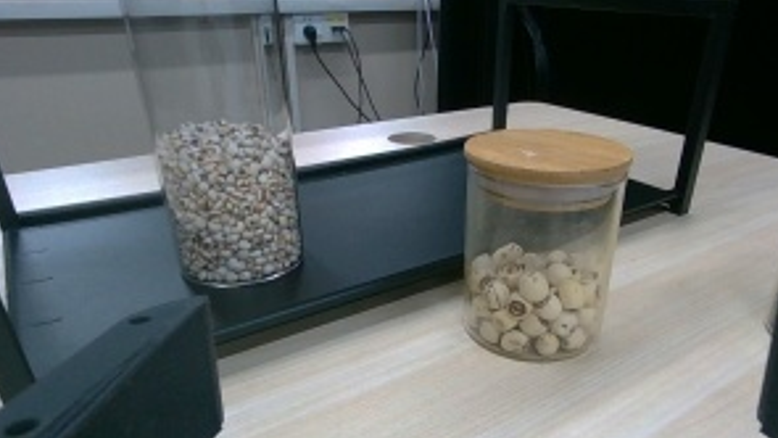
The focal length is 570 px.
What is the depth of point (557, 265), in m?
0.24
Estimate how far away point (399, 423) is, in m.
0.23
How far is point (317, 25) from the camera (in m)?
2.10
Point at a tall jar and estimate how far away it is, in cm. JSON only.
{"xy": [196, 1], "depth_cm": 24.1}
